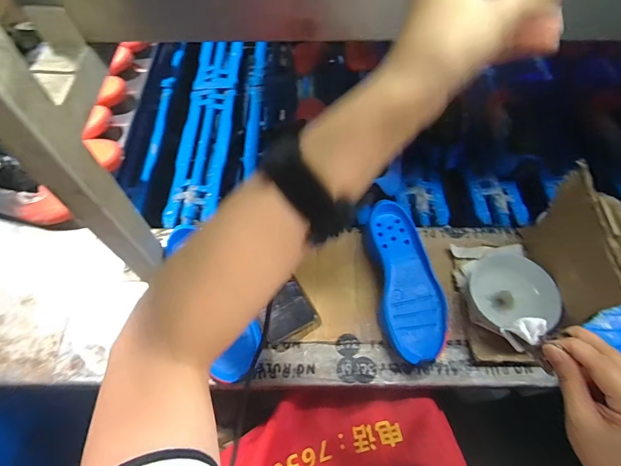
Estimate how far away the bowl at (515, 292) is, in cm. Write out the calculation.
Endpoints: (469, 292), (559, 292)
Physical span ~ 12.3 cm
Apparent span = 559 - 469 = 90 px
Focal length ~ 370 px
Depth = focal length * physical span / apparent span = 370 * 12.3 / 90 = 50.6 cm
